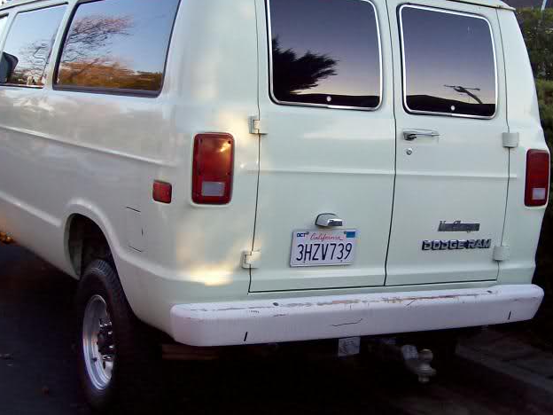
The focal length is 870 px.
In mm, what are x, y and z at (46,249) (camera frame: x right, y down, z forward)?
(-1376, 251, 5253)

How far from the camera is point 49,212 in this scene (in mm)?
5068

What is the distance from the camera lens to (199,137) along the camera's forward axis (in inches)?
145

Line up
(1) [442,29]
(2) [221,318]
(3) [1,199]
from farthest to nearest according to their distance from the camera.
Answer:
(3) [1,199] > (1) [442,29] > (2) [221,318]

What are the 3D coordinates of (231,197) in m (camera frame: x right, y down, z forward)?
(-0.19, -0.04, 3.75)

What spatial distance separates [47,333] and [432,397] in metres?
2.65

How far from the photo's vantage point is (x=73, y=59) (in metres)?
4.93

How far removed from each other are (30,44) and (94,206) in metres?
1.79

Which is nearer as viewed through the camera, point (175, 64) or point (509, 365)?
point (175, 64)

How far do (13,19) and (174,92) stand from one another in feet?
9.53

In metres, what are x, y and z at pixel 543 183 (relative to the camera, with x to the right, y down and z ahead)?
(1.42, -0.13, 4.61)

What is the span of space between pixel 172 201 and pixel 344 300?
0.92 meters

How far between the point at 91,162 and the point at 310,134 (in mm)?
1228

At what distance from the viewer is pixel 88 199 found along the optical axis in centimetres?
449

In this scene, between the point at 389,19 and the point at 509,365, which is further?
the point at 509,365

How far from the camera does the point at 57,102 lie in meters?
4.98

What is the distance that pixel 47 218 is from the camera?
5.10 m

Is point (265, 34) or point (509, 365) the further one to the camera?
point (509, 365)

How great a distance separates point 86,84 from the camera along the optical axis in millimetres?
4737

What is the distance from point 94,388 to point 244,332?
3.91 feet

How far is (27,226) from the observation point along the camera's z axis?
5497 mm

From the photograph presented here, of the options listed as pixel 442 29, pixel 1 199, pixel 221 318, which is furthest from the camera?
pixel 1 199

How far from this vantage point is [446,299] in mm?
4273
